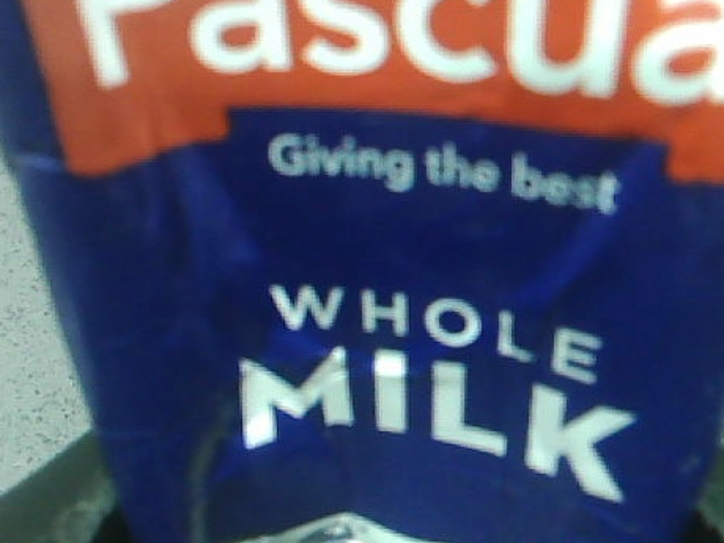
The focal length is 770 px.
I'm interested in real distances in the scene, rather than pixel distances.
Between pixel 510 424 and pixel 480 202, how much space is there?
2.4cm

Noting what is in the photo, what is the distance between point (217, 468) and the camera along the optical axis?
84 mm

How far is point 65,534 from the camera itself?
7.9 cm

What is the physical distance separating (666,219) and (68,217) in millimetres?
47

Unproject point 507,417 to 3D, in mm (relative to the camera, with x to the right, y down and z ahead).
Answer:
(14, 14, 73)

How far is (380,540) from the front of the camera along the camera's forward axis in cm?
9.0

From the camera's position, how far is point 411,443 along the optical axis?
79mm

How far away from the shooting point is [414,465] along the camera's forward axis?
8.2cm

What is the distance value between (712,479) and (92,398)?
63 mm

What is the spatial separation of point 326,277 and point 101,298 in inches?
0.78

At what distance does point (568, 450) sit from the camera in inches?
2.84

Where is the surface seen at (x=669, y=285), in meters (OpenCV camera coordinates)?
(0.024, 0.001, 0.059)

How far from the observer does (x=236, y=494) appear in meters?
0.086

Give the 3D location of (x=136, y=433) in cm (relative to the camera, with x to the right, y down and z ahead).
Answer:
(-2.2, 1.6, 7.6)

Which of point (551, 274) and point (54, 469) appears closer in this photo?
point (551, 274)

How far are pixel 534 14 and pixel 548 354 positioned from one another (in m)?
0.029

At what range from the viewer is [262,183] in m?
0.065

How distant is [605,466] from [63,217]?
0.052m

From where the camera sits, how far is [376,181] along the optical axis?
62 millimetres

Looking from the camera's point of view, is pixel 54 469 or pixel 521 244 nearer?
pixel 521 244
